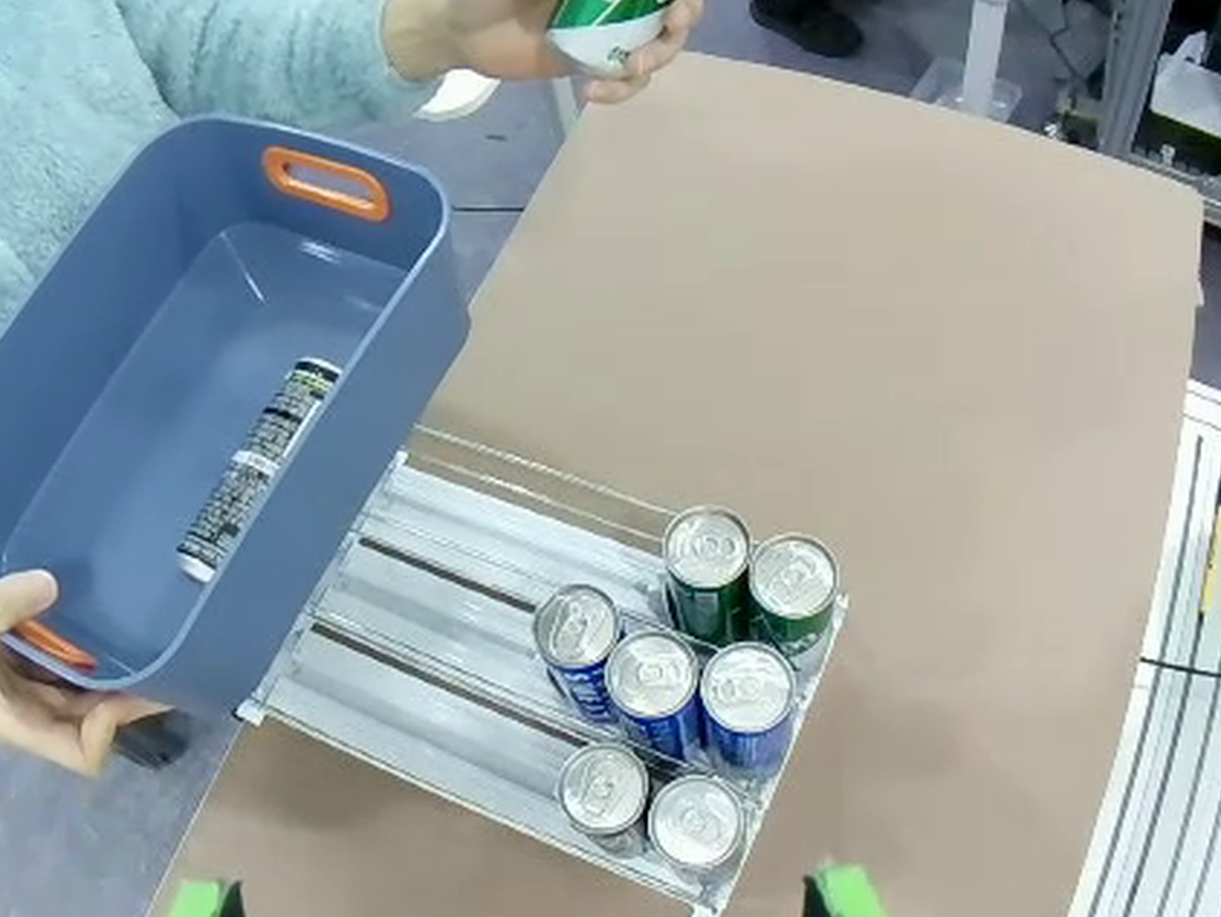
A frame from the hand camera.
The width of the dark can at (577, 620) is 4.1 cm.
The blue bin sits 58.5 cm from the camera.
A straight line from the blue beverage can at (655, 663) to the blue bin at (250, 250) would be 33.8 cm long.
